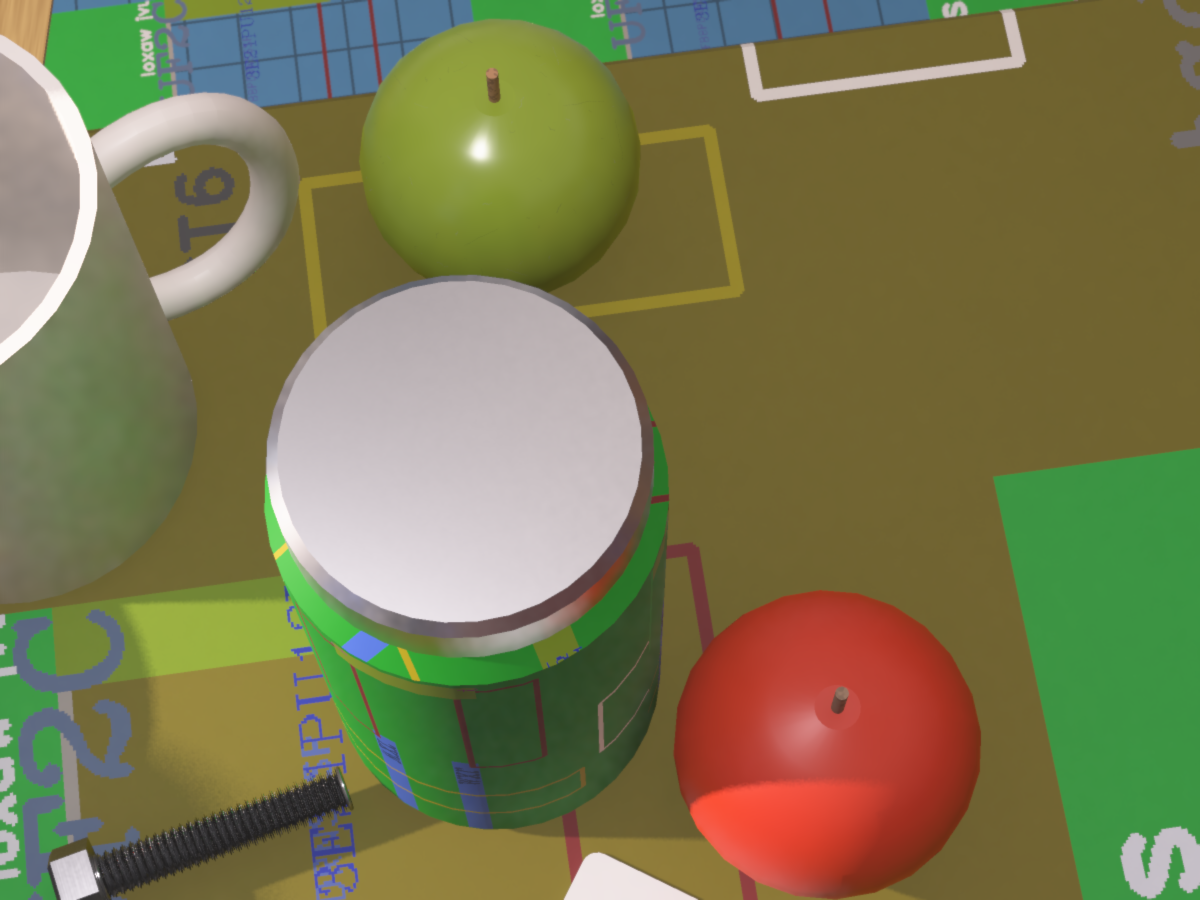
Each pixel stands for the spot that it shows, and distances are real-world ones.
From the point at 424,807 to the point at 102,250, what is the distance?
134 millimetres

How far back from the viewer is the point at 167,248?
0.565m

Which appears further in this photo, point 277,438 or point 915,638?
point 915,638

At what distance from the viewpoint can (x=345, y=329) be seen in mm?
408

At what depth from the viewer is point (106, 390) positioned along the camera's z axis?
0.475m

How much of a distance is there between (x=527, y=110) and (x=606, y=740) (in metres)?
0.132

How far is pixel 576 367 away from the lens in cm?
40.5

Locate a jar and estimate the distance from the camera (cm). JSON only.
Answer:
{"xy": [475, 544], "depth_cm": 39.5}

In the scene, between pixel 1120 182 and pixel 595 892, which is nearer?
pixel 595 892

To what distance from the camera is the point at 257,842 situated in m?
0.510

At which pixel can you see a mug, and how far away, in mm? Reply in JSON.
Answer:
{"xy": [104, 321], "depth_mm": 460}

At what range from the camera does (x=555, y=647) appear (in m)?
0.407

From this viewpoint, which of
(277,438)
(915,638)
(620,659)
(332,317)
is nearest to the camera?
(277,438)

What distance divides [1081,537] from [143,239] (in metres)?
0.220

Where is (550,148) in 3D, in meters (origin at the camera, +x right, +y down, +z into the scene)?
(-0.010, -0.062, 0.514)

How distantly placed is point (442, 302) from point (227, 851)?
15.2 cm

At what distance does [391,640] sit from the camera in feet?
1.311

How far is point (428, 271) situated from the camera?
1.747 ft

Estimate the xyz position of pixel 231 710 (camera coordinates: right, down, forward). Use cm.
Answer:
(-7.8, 5.5, 52.7)
